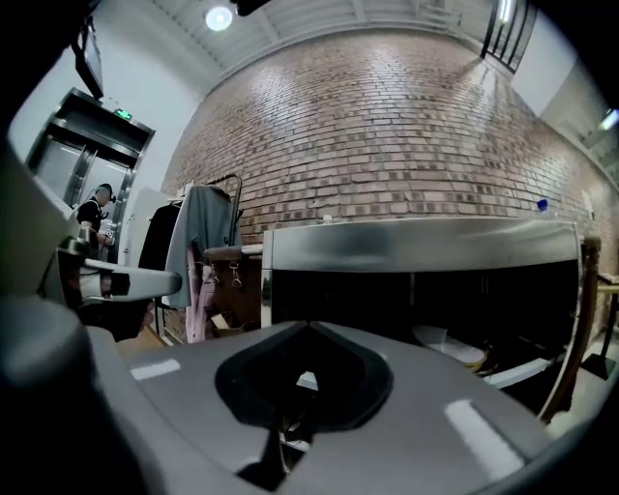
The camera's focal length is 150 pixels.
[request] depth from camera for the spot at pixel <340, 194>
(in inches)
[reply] 28.7 in
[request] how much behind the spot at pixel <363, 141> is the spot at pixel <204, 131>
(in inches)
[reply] 29.5 in
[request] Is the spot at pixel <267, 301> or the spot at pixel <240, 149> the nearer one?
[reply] the spot at pixel <267, 301>
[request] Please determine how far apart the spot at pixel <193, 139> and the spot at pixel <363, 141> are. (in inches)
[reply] 98.2 in
